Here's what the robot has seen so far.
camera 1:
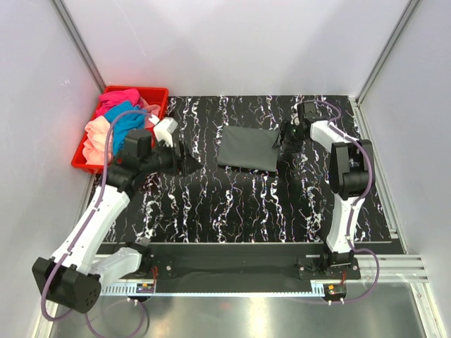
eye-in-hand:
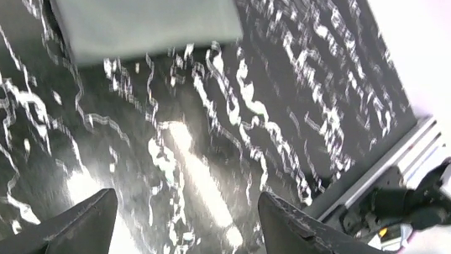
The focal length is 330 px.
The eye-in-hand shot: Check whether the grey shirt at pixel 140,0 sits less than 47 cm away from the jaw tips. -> yes
